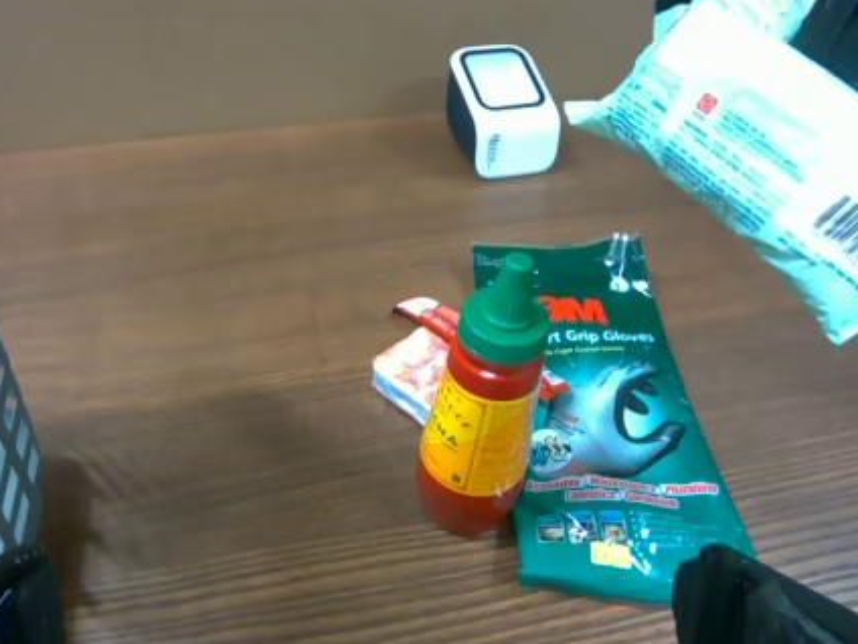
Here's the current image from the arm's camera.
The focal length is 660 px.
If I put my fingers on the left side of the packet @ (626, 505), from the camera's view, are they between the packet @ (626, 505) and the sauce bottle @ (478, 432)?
Yes.
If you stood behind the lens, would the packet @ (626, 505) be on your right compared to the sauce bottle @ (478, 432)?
Yes.
